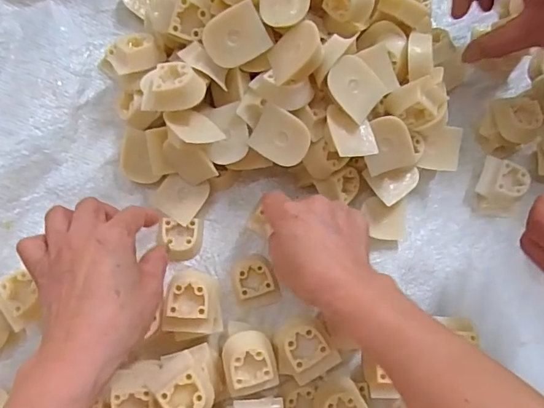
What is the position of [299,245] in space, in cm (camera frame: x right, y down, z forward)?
(2.0, 2.9, 32.5)

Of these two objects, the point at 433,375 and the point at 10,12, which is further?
the point at 10,12

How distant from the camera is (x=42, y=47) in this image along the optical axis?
0.42 meters

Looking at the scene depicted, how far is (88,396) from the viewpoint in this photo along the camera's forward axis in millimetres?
244

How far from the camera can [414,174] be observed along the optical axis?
412mm

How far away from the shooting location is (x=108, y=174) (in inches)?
16.28

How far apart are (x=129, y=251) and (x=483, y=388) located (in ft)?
0.71

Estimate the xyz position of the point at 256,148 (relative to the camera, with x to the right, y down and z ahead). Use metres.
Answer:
(-0.013, -0.045, 0.373)

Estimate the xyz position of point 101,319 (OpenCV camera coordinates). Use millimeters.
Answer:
(-96, 65, 260)

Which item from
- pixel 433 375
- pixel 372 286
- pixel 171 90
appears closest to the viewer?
pixel 433 375

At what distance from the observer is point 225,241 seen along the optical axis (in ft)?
1.37

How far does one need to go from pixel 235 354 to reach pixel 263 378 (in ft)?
0.10

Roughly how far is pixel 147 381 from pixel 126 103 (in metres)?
0.23

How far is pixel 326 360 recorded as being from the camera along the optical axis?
35.6cm

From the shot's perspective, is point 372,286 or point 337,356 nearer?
point 372,286

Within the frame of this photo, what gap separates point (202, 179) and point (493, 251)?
0.935ft

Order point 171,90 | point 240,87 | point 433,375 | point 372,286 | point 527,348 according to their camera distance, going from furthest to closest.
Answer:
point 527,348 > point 240,87 > point 171,90 > point 372,286 > point 433,375

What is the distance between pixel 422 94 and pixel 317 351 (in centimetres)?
21.6

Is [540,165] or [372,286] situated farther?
[540,165]

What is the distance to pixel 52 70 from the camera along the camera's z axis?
1.357 feet

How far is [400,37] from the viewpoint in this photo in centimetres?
38.0

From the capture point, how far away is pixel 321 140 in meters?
0.38

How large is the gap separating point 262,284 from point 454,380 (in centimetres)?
18.7
